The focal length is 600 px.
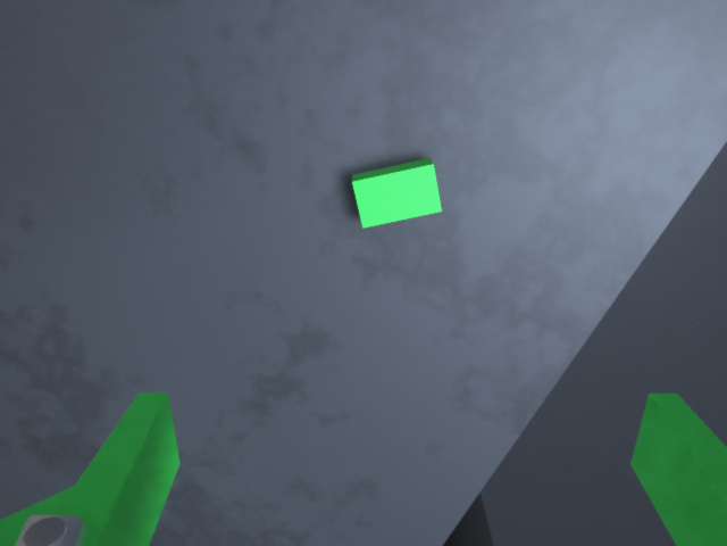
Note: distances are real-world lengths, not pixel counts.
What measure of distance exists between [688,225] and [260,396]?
945mm

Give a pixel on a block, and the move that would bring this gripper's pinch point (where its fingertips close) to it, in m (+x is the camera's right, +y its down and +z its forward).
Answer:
(397, 192), offset (0.010, -0.070, 0.219)

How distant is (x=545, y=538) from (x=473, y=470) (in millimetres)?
1119

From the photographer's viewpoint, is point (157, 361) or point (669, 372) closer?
point (157, 361)

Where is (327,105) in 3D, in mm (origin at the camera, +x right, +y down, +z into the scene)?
(-19, -88, 317)

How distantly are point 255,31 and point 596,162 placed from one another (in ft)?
0.64

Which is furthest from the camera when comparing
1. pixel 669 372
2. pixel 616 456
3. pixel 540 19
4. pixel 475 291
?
pixel 616 456

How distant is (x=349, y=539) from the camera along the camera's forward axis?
0.45m

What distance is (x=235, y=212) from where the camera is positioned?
0.34 m

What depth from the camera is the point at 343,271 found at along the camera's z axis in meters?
0.36

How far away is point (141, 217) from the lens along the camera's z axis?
0.34 meters

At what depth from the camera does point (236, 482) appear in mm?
424

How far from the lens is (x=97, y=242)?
348mm

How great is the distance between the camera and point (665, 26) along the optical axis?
0.997 ft

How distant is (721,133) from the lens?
327mm

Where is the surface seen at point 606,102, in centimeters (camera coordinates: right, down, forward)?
(12.8, -9.0, 31.9)

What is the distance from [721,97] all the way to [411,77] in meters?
0.17

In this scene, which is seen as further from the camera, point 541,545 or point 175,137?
point 541,545
